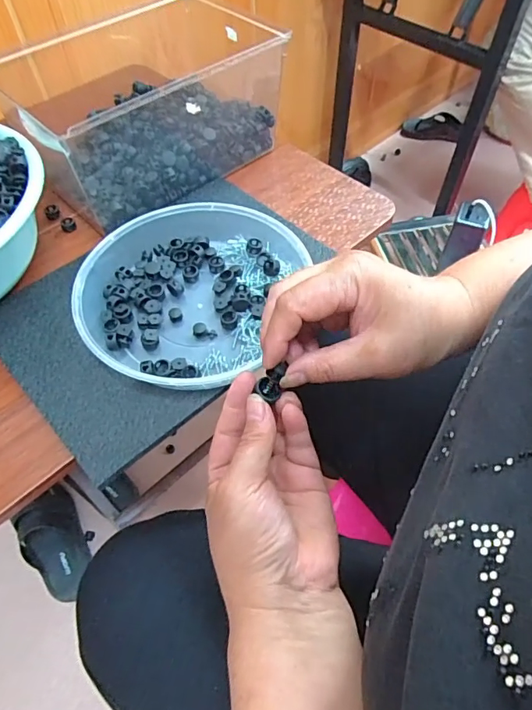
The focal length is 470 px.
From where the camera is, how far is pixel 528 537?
0.126 m

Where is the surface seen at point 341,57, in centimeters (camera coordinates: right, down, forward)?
(22.2, -87.8, 139.9)

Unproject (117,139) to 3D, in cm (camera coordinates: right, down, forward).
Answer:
(-21.0, -30.5, 67.0)

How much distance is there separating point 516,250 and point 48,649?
3.328ft

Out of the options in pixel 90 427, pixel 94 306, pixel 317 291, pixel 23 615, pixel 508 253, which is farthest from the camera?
pixel 23 615

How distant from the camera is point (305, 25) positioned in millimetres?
1278

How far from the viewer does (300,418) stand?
0.951 feet

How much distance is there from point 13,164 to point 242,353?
34.4 centimetres

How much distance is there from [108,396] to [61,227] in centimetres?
29.1

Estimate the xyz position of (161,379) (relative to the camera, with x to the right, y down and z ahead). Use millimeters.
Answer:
(-90, 21, 408)

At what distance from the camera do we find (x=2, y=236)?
1.590ft

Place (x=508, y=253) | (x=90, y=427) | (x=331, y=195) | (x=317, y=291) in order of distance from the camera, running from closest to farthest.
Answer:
1. (x=317, y=291)
2. (x=508, y=253)
3. (x=90, y=427)
4. (x=331, y=195)

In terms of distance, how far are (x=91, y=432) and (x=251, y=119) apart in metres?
0.466

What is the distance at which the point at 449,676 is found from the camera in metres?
0.115

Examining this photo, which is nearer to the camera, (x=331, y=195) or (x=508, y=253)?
(x=508, y=253)

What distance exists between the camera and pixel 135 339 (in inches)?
18.85

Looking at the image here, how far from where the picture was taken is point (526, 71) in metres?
0.962

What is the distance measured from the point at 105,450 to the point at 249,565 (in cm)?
21.7

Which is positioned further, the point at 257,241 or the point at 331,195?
the point at 331,195

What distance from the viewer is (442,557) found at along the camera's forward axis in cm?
13.4

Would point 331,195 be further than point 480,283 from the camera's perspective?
Yes

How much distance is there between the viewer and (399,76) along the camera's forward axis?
2.043 metres
